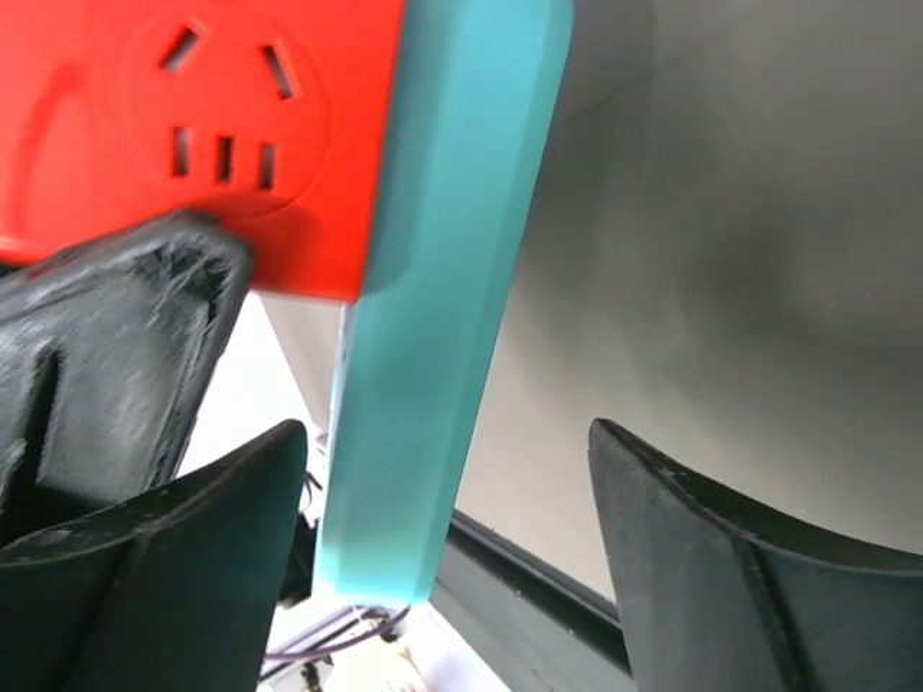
A person stands in front of the camera, facing it. Which of their hands, left or right, is farther from the red plug at <218, 130>?
A. left
B. right
-> A. left
Imagine showing someone this image flipped left-to-right; which object would they see farther left, the teal strip at <434, 319> or the red plug at <218, 130>?
A. the red plug
B. the teal strip
-> B. the teal strip
